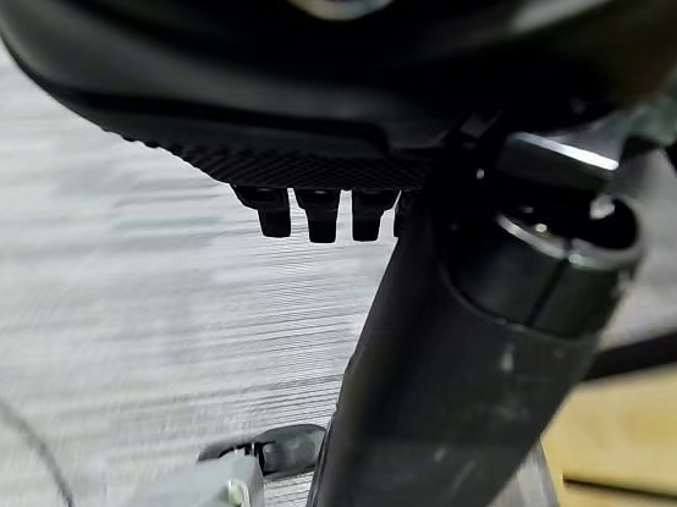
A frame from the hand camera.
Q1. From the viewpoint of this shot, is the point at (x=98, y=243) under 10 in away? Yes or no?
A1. No

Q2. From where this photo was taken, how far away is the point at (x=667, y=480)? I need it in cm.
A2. ~32.1 cm

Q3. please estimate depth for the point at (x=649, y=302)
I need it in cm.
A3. ~73.8 cm

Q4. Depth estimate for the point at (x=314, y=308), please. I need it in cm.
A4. ~66.1 cm

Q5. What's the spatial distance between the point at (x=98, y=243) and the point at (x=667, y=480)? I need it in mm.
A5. ~845 mm

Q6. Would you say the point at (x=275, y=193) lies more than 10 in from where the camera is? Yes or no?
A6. No

